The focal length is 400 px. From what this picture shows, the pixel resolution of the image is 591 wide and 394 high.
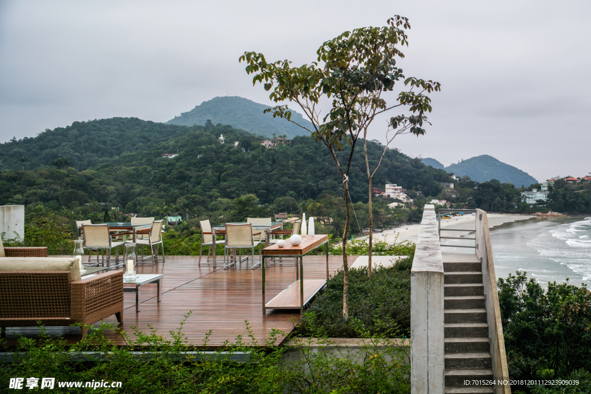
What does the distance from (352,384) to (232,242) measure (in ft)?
13.0

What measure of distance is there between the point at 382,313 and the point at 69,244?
24.1ft

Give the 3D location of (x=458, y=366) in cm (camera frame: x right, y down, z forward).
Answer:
(188, 195, 465)

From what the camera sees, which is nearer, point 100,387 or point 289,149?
point 100,387

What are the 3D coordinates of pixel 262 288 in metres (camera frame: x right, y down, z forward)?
(-0.31, 0.88, 3.90)

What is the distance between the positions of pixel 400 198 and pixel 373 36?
27893 mm

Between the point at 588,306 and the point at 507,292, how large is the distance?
94 centimetres

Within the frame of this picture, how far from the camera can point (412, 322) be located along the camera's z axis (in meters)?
2.57

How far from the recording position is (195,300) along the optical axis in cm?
467

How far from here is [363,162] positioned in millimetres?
31391

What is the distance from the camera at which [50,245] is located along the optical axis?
8.52 metres

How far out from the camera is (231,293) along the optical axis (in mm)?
4957

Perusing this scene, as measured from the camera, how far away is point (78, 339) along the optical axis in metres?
3.38

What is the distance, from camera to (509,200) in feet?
107

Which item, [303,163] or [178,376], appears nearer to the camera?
[178,376]

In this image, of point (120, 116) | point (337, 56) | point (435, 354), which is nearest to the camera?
point (435, 354)

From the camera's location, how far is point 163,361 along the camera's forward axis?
2.71 m

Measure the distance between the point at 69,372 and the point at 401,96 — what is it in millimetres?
4327

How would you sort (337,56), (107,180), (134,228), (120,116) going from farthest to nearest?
(120,116) → (107,180) → (134,228) → (337,56)

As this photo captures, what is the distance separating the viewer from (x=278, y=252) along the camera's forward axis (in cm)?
396

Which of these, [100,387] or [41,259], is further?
[41,259]

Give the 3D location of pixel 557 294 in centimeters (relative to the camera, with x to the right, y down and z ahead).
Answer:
(316, 118, 487)

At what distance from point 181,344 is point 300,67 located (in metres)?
2.64
